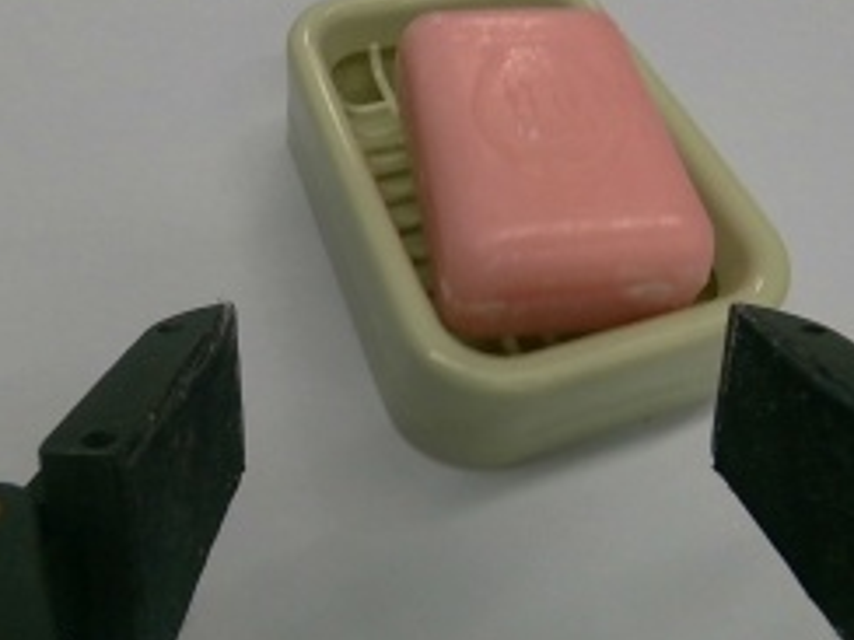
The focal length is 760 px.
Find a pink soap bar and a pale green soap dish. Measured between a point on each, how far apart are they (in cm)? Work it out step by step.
Pink soap bar: at (565, 215), depth ~ 15.0 cm
Pale green soap dish: at (495, 403), depth ~ 14.2 cm
Difference in the image plane ~ 3.9 cm
Depth difference = 15.0 - 14.2 = 0.8 cm
Distance = sqrt(difference in the image plane**2 + depth difference**2) = sqrt(3.9**2 + 0.8**2) = 4.0 cm
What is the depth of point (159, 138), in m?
0.213
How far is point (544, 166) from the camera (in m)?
0.156
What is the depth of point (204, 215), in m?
0.199
